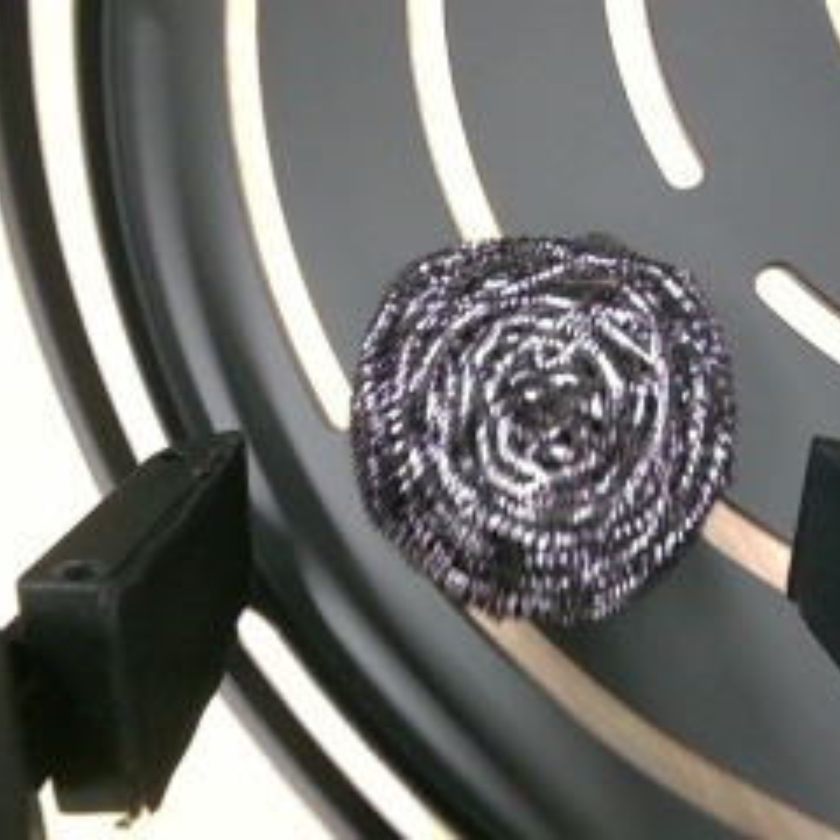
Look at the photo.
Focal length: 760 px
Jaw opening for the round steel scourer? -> About 0.055 m across.
